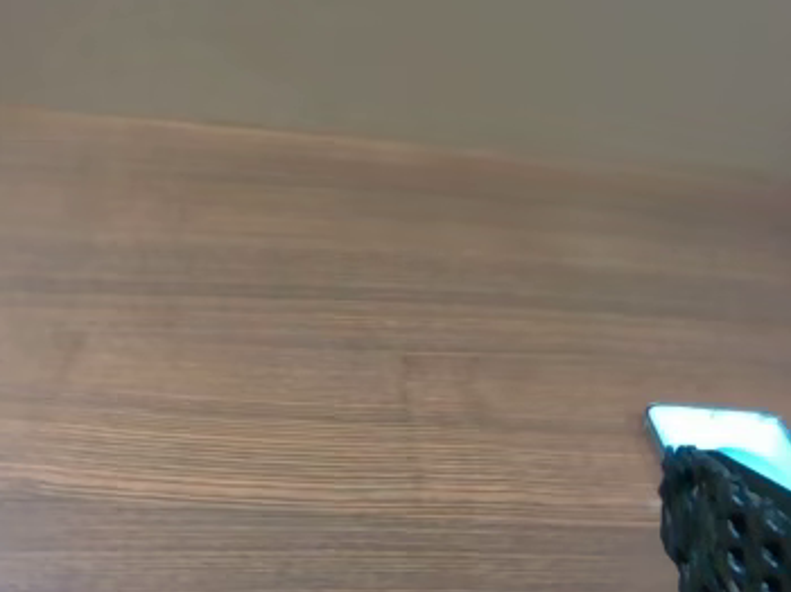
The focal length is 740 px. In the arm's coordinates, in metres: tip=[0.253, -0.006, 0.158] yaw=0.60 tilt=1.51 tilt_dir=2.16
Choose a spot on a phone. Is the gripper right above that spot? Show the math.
Phone: pixel (749, 434)
Where the gripper would land: below the picture
Offset right in the picture ≈ 0.225 m
Offset up in the picture ≈ 0.195 m
Picture right, in the arm's axes = (cos(yaw), sin(yaw)) = (cos(0.60), sin(0.60)) = (0.825, 0.565)
Picture up, in the arm's axes = (-sin(yaw), cos(yaw)) = (-0.565, 0.825)
Move = offset right × picture right + offset up × picture up = 0.225 × (0.825, 0.565) + 0.195 × (-0.565, 0.825) = (0.075, 0.288) m
Goal = tip + move = (0.253, -0.006) + (0.075, 0.288) = (0.328, 0.282) m
Distance to move = √(0.075² + 0.288²) = 0.298 m
Lined up (within 0.02 m)? 0.298 ≥ 0.02, so no
